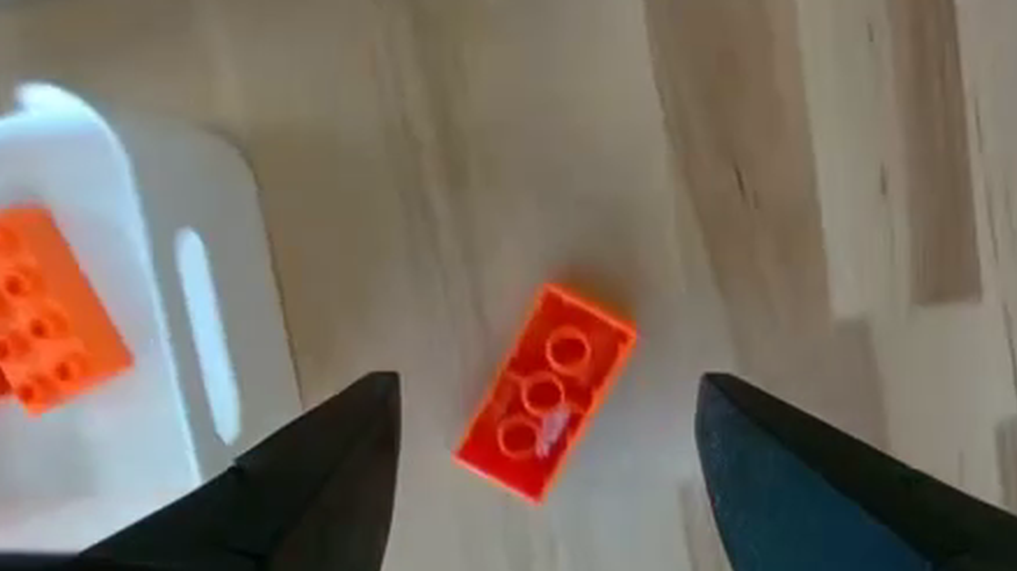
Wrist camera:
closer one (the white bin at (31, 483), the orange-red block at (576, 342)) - The orange-red block.
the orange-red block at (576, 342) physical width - 3.1 cm.
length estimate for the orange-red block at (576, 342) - 6.3 cm.
